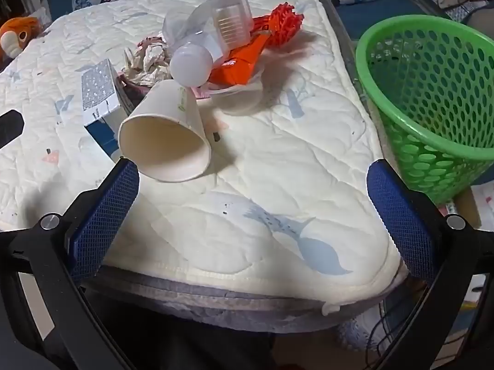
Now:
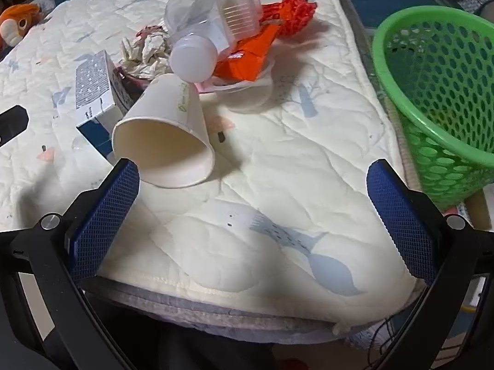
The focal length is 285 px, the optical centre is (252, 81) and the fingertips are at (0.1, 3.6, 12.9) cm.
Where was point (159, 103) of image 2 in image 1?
[160, 105]
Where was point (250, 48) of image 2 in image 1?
[242, 55]
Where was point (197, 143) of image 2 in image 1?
[195, 140]
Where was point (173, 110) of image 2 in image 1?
[174, 110]
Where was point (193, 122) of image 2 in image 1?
[192, 121]
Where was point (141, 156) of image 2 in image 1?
[143, 154]
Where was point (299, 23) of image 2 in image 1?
[287, 33]
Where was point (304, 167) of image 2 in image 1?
[292, 161]
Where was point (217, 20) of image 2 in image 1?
[212, 32]
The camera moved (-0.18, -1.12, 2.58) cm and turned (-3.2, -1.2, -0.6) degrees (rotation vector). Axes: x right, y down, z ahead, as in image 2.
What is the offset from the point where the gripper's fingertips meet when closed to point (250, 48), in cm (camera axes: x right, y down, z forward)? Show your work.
Match in image 1: (242, 55)
Lens distortion: small
With the camera's turn undone = (242, 55) rotated by (3.2, 1.2, 0.6) degrees = (248, 39)
Parallax in y = 39 - 48 = -9 px, too small to triangulate
Depth ~ 25.0 cm
Right of the camera = (x - centre x) * depth / focal length = (250 - 252) * 25.0 / 285 = -0.2 cm
Down from the camera = (y - centre y) * depth / focal length = (48 - 81) * 25.0 / 285 = -2.9 cm
Offset = (right, down, depth) - fingertips = (-0.2, -2.9, 25.0) - (0.1, 3.6, 12.9) = (-0.3, -6.5, 12.1) cm
Would the fingertips close on that exact spot? no
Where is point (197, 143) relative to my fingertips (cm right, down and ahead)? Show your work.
Match in image 1: (195, 140)
Lens distortion: small
With the camera's turn undone = (195, 140) rotated by (3.2, 1.2, 0.6) degrees = (201, 123)
Parallax in y = 123 - 143 = -20 px
Pixels from centre = 123 - 81 = 42 px
Depth = (focal length * move down - pixels from centre * move ahead) / parallax = (285 * (-1.12) - 42 * 2.58) / (-20) = (-319.2 - 108.36) / (-20) = -427.56 / (-20) = 21.4 cm
Right of the camera ~ -4.3 cm
Down from the camera ~ 4.8 cm
Offset = (right, down, depth) - fingertips = (-4.3, 4.8, 21.4) - (0.1, 3.6, 12.9) = (-4.4, 1.2, 8.5) cm
Would the fingertips close on that exact spot? no
